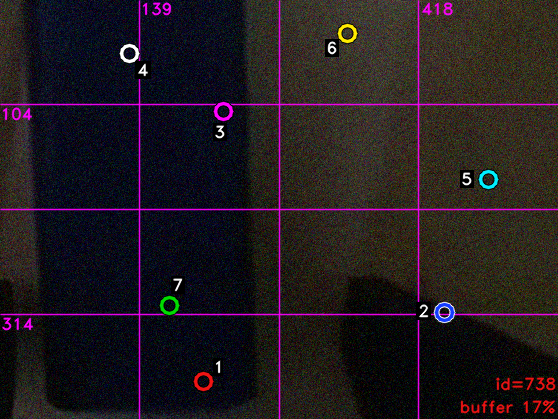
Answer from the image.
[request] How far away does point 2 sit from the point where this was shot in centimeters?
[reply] 9.6 centimetres
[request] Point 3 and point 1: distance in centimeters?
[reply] 3.0 centimetres
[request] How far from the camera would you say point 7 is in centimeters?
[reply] 9.4 centimetres
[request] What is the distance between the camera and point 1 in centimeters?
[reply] 9.6 centimetres
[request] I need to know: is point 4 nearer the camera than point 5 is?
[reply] yes
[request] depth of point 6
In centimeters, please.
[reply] 10.8 centimetres
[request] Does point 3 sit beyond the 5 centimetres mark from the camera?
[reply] yes
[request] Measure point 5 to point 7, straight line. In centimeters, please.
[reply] 4.5 centimetres
